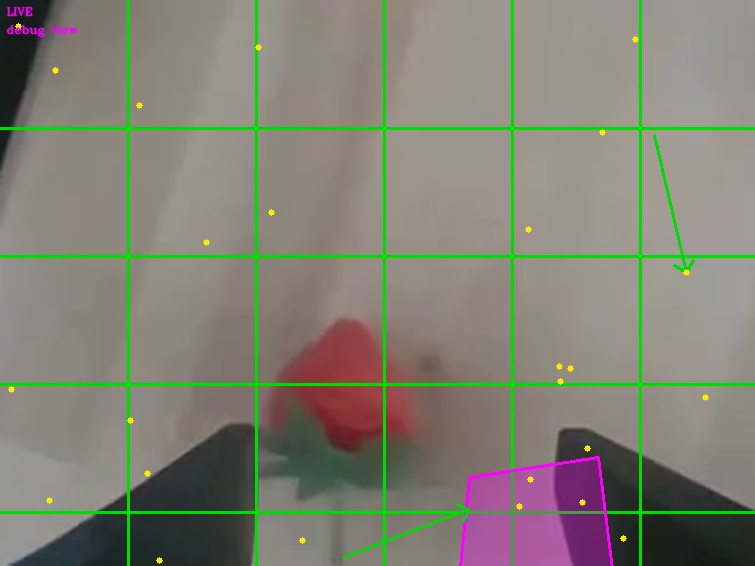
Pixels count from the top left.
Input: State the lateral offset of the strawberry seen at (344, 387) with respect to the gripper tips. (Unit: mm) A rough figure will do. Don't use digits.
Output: Left: eleven millimetres
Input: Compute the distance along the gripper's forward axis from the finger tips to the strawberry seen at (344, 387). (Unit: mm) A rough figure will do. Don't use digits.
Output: Fifty-nine millimetres
